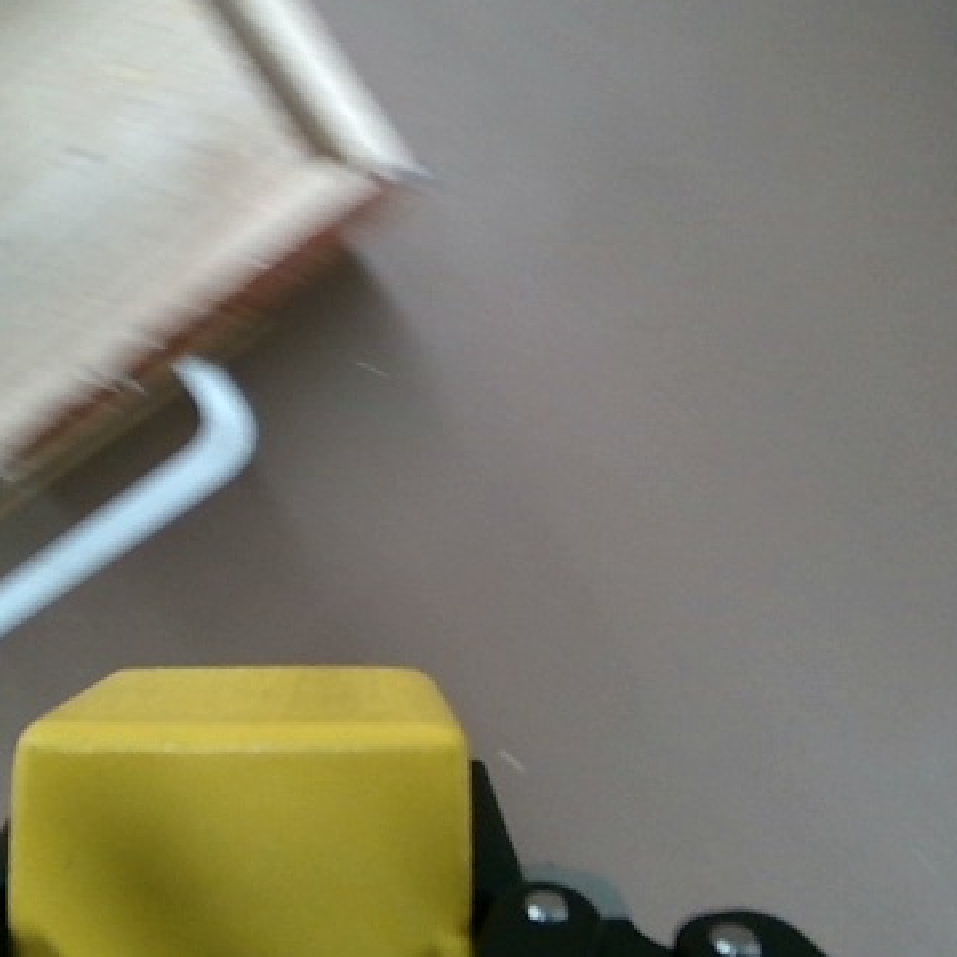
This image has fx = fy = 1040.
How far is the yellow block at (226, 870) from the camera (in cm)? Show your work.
Physical size ≈ 4.9 cm
Opposite edges: (11, 870), (467, 870)
Apparent size = 467 − 11 = 456 px
Depth = focal length × physical size / apparent size = 1040 × 4.9 / 456 = 11.2 cm
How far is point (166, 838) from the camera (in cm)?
10.9
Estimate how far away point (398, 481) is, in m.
0.462
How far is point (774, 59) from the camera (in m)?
0.440
